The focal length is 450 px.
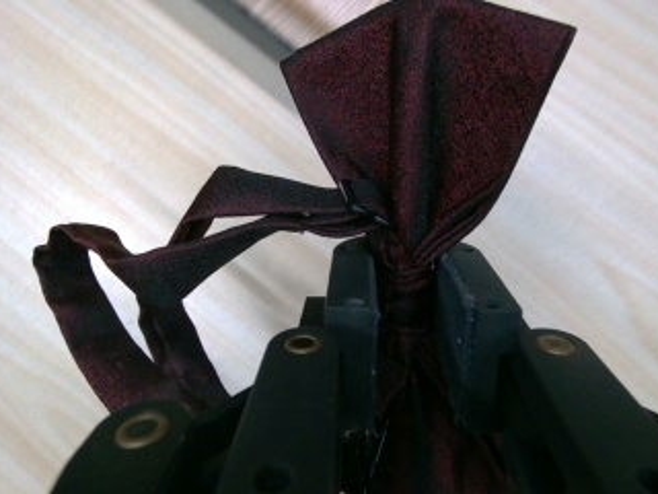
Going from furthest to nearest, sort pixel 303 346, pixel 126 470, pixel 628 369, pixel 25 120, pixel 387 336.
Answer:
pixel 25 120, pixel 628 369, pixel 387 336, pixel 303 346, pixel 126 470

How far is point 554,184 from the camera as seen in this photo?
0.189 metres

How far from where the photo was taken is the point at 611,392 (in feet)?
0.189

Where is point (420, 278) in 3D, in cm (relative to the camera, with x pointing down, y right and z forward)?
(0.7, 2.0, 9.5)

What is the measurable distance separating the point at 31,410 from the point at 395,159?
19.9 cm

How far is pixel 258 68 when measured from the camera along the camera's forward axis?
0.203 m

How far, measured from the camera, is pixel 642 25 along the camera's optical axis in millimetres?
189

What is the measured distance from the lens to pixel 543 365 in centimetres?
6.4

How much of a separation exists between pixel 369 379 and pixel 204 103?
0.166 meters

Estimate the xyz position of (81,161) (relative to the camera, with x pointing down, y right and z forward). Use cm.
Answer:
(-3.8, -11.0, 20.8)

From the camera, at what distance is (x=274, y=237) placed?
0.649 feet

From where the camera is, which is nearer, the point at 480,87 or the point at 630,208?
the point at 480,87

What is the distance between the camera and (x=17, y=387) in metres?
0.202

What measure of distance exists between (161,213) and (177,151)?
0.093 ft

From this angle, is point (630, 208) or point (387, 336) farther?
point (630, 208)

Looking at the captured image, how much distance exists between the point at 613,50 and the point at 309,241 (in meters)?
0.161

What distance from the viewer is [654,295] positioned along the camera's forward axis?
182 millimetres

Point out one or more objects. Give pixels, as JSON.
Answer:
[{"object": "dark red bow tie", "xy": [422, 132]}]
